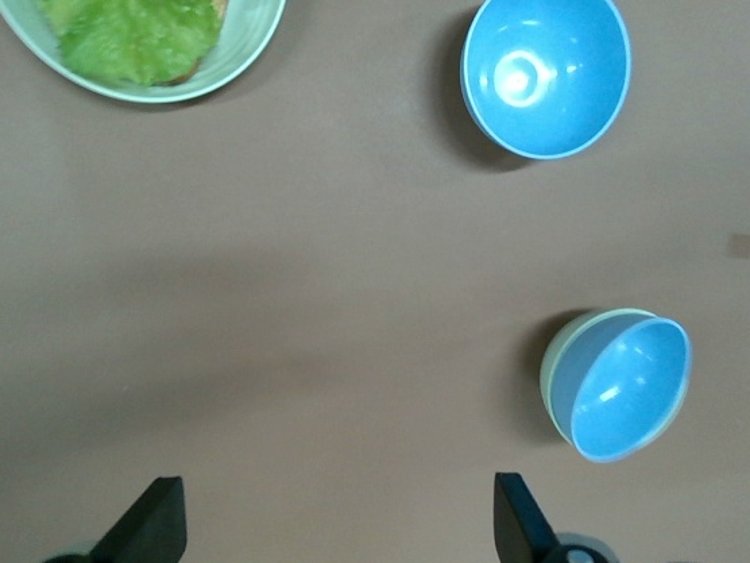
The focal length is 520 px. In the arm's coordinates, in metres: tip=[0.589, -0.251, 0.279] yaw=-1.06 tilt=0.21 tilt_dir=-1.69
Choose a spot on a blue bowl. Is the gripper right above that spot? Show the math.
Blue bowl: pixel (629, 390)
Going straight down, the gripper lands at: (303, 290)
Gap right in the picture ≈ 0.292 m
Gap up in the picture ≈ -0.105 m
Picture right, in the arm's axes = (cos(yaw), sin(yaw)) = (cos(-1.06), sin(-1.06)) = (0.489, -0.872)
Picture up, in the arm's axes = (-sin(yaw), cos(yaw)) = (0.872, 0.489)
Move = gap right · picture right + gap up · picture up = 0.292 · (0.489, -0.872) + (-0.105) · (0.872, 0.489) = (0.051, -0.306) m
New position = tip + move = (0.589, -0.251) + (0.051, -0.306) = (0.640, -0.557) m
Distance to move = √(0.051² + (-0.306)²) = 0.310 m
Lined up (within 0.02 m)? 0.310 ≥ 0.02, so no
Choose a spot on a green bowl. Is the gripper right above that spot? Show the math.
Green bowl: pixel (548, 381)
Going straight down, the gripper lands at: (303, 290)
Gap right in the picture ≈ 0.202 m
Gap up in the picture ≈ -0.081 m
Picture right, in the arm's axes = (cos(yaw), sin(yaw)) = (cos(-1.06), sin(-1.06)) = (0.489, -0.872)
Picture up, in the arm's axes = (-sin(yaw), cos(yaw)) = (0.872, 0.489)
Move = gap right · picture right + gap up · picture up = 0.202 · (0.489, -0.872) + (-0.081) · (0.872, 0.489) = (0.028, -0.216) m
New position = tip + move = (0.589, -0.251) + (0.028, -0.216) = (0.617, -0.467) m
Distance to move = √(0.028² + (-0.216)²) = 0.218 m
Lined up (within 0.02 m)? 0.218 ≥ 0.02, so no
